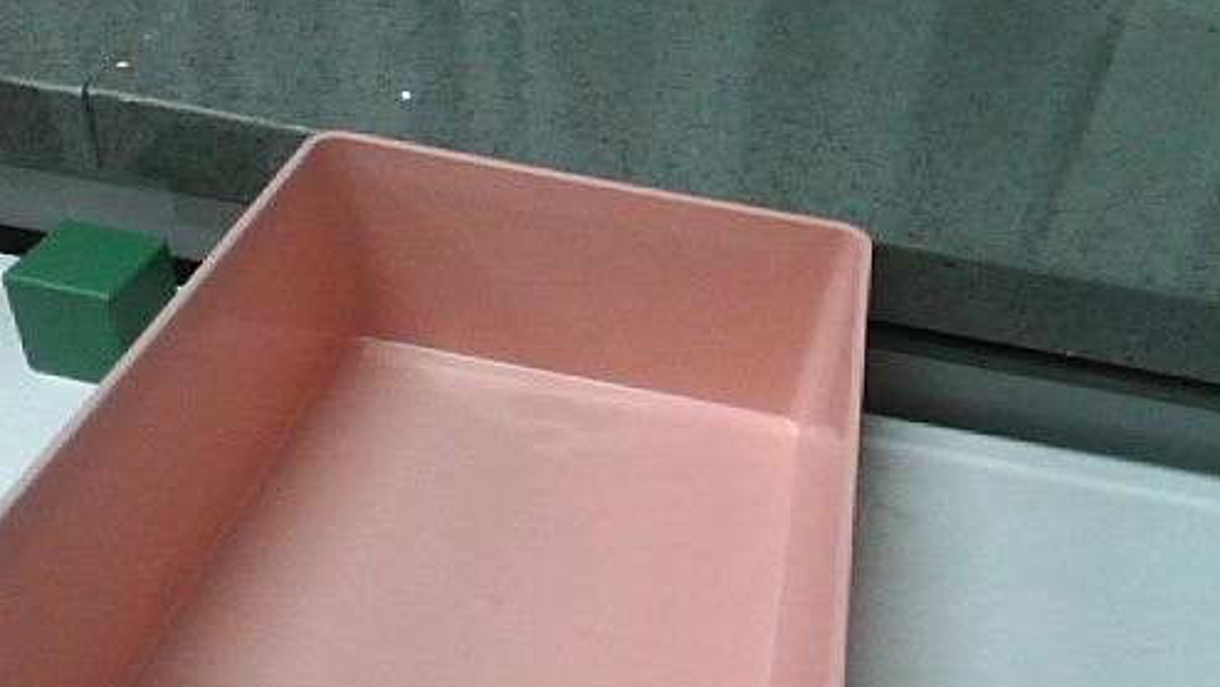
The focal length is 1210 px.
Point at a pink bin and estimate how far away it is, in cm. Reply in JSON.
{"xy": [467, 475], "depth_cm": 51.5}
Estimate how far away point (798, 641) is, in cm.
41.5
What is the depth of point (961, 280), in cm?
52.6
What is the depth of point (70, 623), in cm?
37.9
